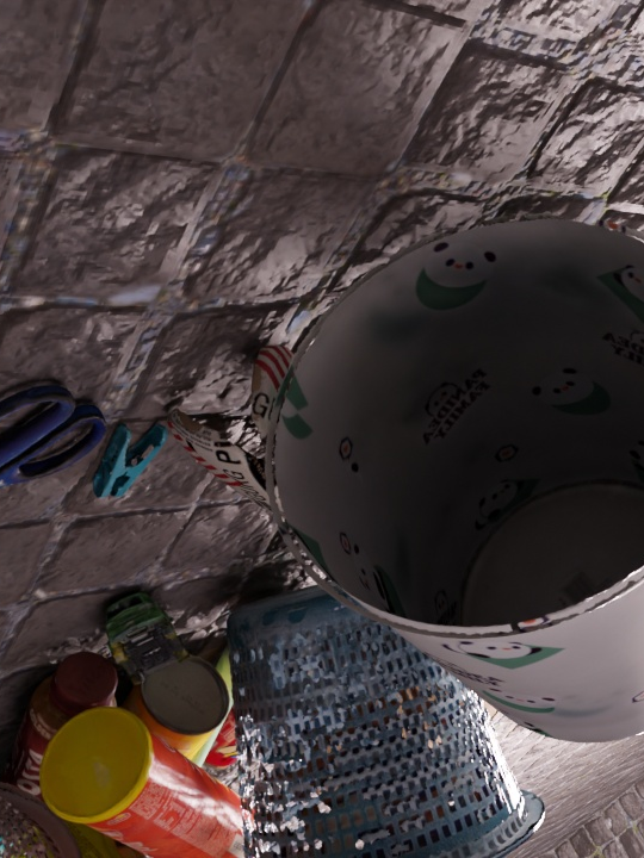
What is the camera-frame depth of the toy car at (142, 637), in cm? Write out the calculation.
Edges: (119, 597), (158, 667)
Physical span parallel to the image plane ~ 5.3 cm
Span in the image = sqrt((158 - 119)**2 + (667 - 597)**2) = 80 px
Focal length ~ 1090 px
Depth = focal length * physical span / span in the image = 1090 * 5.3 / 80 = 72.2 cm
